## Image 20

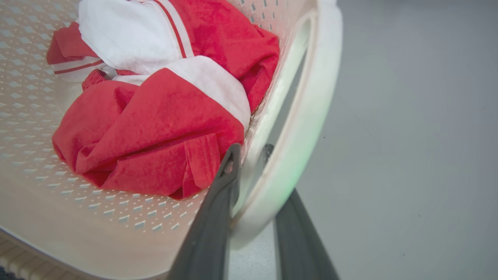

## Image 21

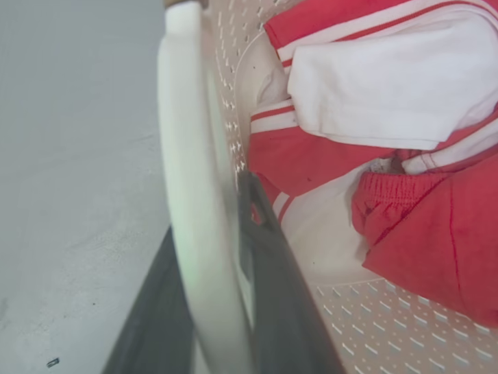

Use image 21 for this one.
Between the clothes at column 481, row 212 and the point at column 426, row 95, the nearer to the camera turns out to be the clothes at column 481, row 212.
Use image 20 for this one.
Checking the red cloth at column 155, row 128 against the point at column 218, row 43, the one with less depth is the red cloth at column 155, row 128.
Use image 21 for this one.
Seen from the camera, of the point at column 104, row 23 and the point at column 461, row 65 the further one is the point at column 104, row 23.
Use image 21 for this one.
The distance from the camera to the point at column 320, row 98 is 24.7 centimetres.
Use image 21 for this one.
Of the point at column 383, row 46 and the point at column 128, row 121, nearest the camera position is the point at column 383, row 46.
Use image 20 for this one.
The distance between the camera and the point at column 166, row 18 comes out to 19.8 centimetres.
